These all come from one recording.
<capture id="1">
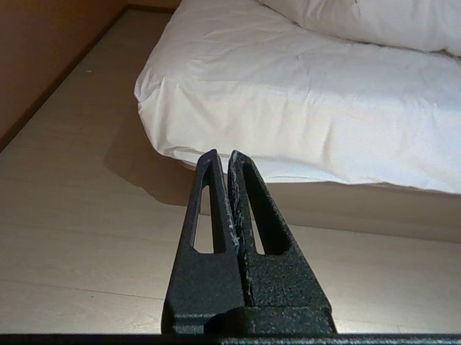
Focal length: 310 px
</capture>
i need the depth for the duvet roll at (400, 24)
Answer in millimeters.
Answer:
About 851 mm.
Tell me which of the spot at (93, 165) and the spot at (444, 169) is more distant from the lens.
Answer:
The spot at (93, 165).
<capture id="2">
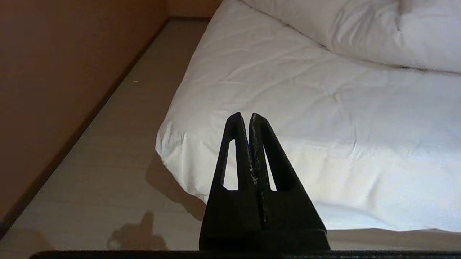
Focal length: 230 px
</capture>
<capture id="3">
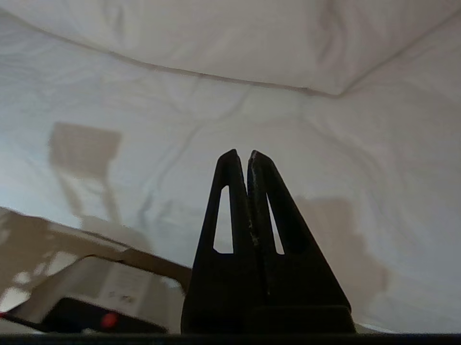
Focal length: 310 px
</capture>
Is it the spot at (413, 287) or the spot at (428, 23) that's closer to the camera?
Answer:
The spot at (413, 287).
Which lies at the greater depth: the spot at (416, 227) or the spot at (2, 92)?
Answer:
The spot at (2, 92).
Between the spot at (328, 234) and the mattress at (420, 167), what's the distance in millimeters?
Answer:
About 167 mm.
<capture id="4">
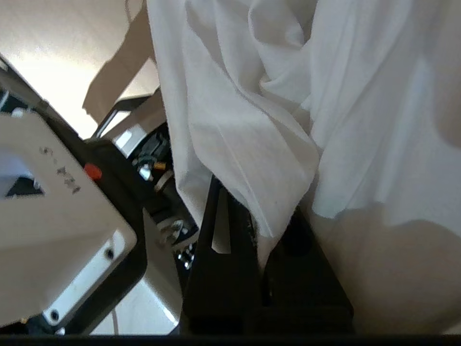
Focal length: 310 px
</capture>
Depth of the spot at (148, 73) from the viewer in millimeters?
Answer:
About 965 mm.
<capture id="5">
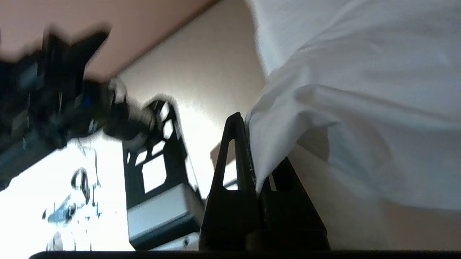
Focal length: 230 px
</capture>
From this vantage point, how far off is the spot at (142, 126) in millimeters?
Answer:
About 487 mm.
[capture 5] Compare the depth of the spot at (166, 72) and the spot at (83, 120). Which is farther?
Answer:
The spot at (166, 72).
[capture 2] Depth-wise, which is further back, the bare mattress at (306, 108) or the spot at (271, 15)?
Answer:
The spot at (271, 15).
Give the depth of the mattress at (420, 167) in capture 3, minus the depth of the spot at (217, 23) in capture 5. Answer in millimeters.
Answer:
-1102 mm.
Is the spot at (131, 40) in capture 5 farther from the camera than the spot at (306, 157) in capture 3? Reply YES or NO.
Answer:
YES.
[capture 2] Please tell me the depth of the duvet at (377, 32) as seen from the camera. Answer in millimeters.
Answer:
About 565 mm.
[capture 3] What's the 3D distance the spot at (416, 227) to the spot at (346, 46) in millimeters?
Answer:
About 272 mm.
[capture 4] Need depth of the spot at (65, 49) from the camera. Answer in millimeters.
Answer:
About 1103 mm.
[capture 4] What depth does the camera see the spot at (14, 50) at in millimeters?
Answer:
About 1214 mm.
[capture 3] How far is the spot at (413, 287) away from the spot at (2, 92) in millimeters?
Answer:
About 749 mm.
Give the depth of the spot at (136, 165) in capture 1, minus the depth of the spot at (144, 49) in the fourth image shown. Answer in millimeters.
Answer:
275 mm.
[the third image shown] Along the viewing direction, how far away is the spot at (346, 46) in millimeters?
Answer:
About 458 mm.
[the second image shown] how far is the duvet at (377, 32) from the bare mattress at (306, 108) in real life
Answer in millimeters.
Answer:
About 279 mm.
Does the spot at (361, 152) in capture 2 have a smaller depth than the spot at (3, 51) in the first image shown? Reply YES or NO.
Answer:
YES.
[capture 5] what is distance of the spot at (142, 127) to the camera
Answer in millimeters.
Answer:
About 488 mm.
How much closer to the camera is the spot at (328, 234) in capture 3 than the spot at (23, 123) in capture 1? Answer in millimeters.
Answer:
918 mm.
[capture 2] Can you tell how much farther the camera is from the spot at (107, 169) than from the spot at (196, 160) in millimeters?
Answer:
About 529 mm.
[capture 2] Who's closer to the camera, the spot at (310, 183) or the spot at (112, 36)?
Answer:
The spot at (310, 183).
